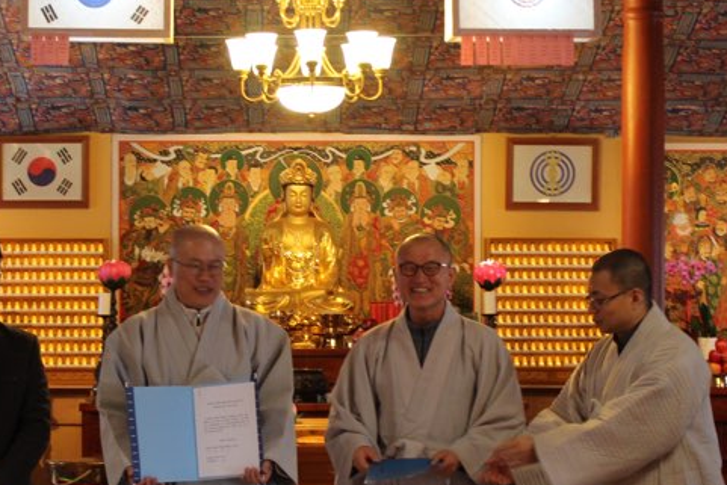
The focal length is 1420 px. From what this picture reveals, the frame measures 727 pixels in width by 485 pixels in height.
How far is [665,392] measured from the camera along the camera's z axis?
145 inches

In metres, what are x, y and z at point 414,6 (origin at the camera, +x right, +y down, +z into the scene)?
(0.33, -1.55, 9.42)

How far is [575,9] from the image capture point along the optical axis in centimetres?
682

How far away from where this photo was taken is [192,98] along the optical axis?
1019 centimetres

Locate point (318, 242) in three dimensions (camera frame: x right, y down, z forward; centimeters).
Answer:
(-33, 0, 1040)

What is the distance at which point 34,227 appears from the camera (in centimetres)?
1040

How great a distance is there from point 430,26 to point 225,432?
6.10m

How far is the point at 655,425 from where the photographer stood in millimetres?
3677

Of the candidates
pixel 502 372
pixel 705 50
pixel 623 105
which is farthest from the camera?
pixel 705 50

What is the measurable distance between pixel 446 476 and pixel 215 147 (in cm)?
681

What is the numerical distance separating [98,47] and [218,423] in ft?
20.3

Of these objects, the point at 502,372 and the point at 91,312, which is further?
the point at 91,312

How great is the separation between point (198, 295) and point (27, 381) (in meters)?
0.53

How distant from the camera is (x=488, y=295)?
32.8 feet

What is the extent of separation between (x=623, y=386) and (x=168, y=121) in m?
7.07

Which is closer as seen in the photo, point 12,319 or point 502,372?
point 502,372

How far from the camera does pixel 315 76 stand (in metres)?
8.03

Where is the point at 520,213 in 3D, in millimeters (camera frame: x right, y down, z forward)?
(1161, -211, 10595)

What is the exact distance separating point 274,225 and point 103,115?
148 centimetres

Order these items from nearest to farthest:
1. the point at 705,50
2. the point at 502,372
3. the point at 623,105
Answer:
1. the point at 502,372
2. the point at 623,105
3. the point at 705,50

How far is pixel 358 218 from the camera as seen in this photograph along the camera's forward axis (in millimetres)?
10606

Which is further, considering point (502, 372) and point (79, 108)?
point (79, 108)

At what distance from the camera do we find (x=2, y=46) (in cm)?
957
